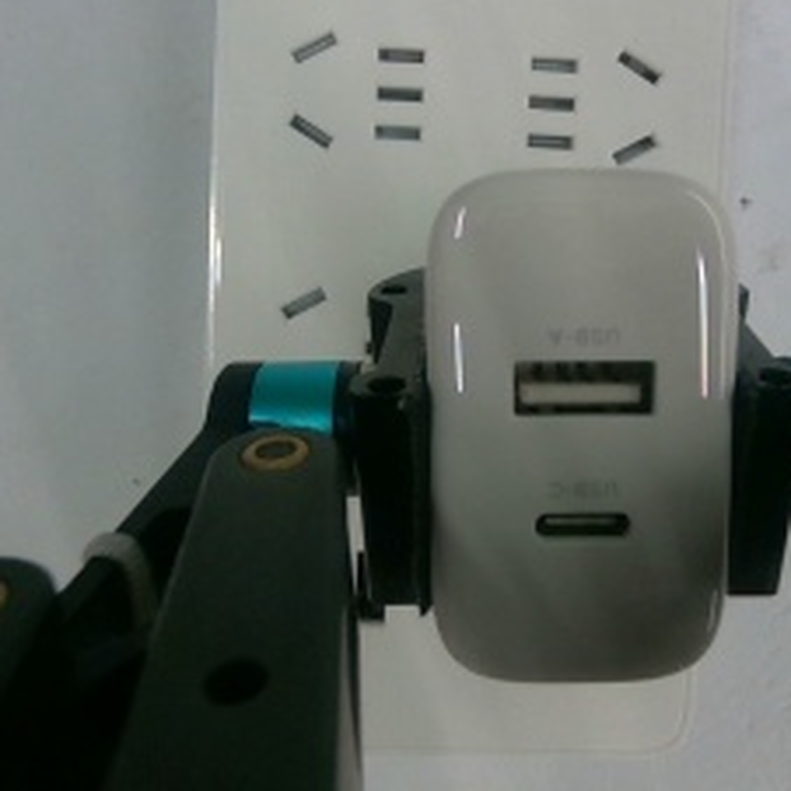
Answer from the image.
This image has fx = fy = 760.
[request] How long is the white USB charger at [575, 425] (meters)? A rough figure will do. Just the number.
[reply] 0.06
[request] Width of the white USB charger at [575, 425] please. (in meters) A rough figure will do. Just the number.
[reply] 0.03
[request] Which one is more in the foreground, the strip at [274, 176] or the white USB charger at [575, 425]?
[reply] white USB charger
